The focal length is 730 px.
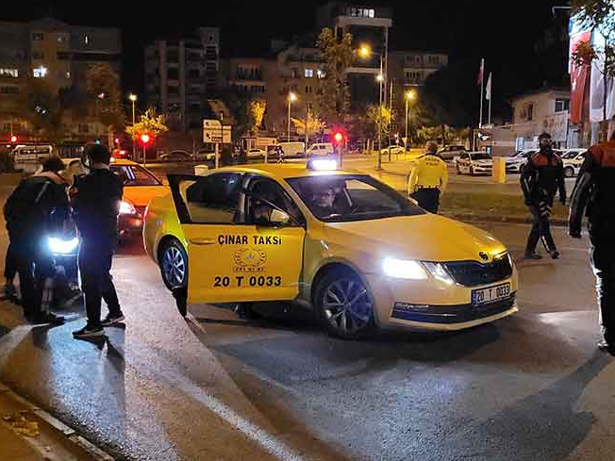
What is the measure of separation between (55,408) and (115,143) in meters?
56.3

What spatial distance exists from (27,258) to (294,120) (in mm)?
69088

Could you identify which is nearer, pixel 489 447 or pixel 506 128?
pixel 489 447

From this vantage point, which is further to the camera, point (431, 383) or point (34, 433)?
point (431, 383)

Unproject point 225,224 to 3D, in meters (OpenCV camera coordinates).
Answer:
(-0.78, -0.05, 6.99)

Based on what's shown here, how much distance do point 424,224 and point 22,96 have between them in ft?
255

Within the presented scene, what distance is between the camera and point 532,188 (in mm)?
10881

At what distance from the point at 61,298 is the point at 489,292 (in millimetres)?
4814

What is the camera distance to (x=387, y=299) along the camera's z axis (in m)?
6.18

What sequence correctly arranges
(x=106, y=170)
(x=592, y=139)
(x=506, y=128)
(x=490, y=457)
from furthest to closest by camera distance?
(x=506, y=128), (x=592, y=139), (x=106, y=170), (x=490, y=457)

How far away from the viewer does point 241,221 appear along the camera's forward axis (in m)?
7.10

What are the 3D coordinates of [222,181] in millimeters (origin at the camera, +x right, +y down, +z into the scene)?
(-958, -550, 8196)

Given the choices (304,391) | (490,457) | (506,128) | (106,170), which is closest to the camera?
(490,457)

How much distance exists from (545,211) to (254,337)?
230 inches

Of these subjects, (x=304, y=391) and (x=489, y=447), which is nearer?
(x=489, y=447)

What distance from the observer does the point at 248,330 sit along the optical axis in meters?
7.09

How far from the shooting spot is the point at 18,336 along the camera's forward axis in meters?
6.95

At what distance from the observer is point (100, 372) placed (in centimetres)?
583

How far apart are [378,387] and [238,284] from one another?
2.00 m

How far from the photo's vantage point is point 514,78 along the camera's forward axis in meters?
78.4

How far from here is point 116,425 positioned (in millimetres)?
4744

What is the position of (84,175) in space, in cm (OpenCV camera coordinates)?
(-207, -51, 676)

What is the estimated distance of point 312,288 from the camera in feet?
22.4
